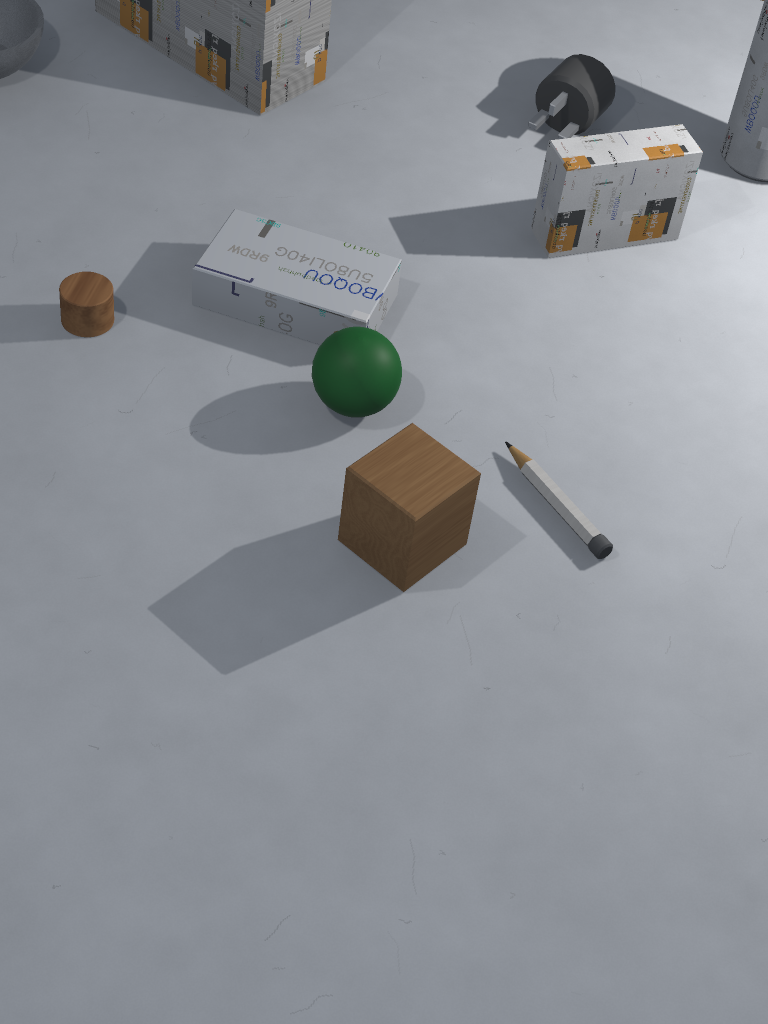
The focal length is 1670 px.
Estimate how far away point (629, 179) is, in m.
0.98
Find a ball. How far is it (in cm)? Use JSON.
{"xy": [356, 372], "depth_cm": 86.9}
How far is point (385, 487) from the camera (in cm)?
79.7
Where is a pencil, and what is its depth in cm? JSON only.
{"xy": [562, 504], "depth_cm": 86.3}
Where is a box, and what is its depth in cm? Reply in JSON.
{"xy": [615, 190], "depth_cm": 98.8}
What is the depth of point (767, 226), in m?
1.06
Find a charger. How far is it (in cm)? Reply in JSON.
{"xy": [574, 96], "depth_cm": 107.6}
